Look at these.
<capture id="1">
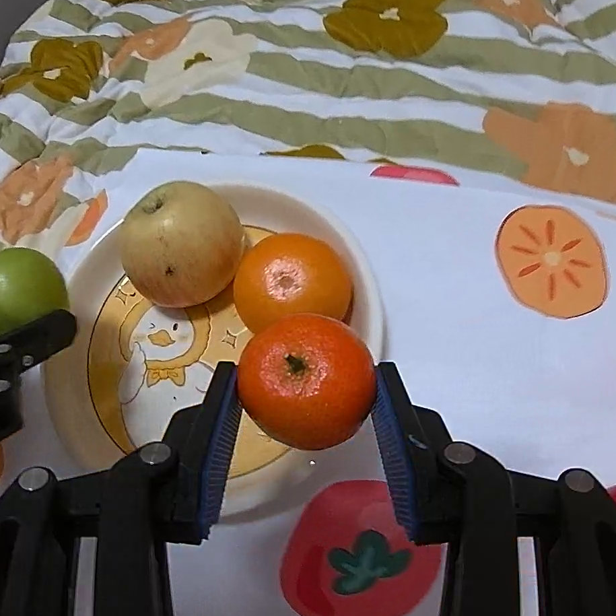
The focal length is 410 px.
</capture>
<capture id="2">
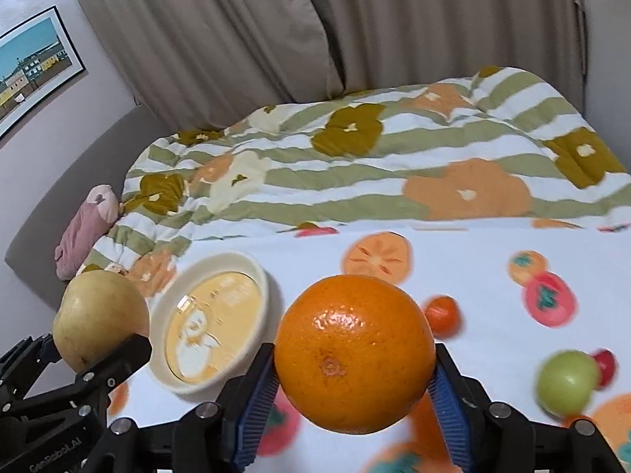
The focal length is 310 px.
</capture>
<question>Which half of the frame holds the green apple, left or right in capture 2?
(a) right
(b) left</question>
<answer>(a) right</answer>
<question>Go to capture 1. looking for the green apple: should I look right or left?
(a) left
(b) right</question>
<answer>(a) left</answer>
